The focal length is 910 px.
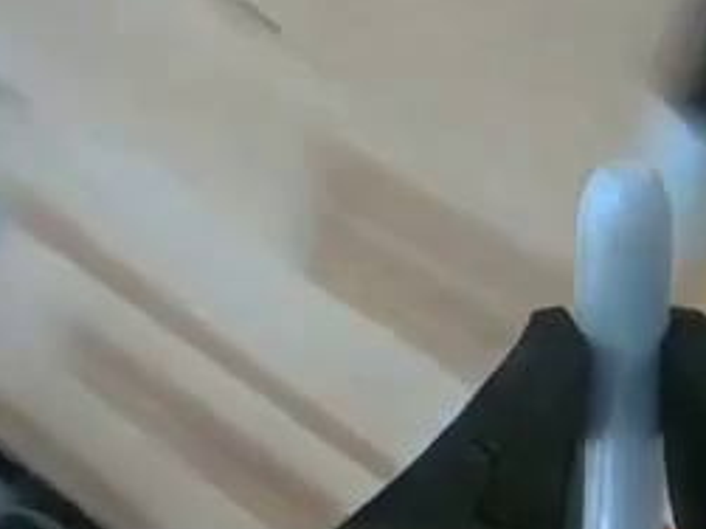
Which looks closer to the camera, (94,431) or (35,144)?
(35,144)

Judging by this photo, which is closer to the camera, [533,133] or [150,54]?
[533,133]

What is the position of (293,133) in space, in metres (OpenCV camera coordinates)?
(-0.013, -0.030, 0.211)

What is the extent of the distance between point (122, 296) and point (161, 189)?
4.3 cm

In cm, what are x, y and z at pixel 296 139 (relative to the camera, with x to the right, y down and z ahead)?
(-1.2, -2.8, 21.2)

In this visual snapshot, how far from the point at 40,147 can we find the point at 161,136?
0.050m

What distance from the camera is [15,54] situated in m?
0.262

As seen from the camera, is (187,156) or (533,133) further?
(187,156)

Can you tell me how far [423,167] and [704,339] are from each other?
106 mm

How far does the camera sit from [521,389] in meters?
0.084

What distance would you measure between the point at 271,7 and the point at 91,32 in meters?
0.061

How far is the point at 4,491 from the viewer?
353 mm

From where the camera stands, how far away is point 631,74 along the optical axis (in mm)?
156

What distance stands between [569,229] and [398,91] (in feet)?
0.150

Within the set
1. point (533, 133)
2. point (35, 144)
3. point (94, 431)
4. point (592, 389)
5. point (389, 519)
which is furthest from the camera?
point (94, 431)

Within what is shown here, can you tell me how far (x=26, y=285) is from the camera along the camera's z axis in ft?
0.995

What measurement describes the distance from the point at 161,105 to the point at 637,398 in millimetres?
167

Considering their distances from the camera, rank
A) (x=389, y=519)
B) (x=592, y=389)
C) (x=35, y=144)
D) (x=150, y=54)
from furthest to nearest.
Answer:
1. (x=35, y=144)
2. (x=150, y=54)
3. (x=592, y=389)
4. (x=389, y=519)

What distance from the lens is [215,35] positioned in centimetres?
21.4

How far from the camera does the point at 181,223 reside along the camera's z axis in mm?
247

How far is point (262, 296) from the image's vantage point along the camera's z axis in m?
0.239

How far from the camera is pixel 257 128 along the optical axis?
0.218 m

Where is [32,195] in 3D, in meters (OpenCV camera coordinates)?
(-0.090, -0.021, 0.283)
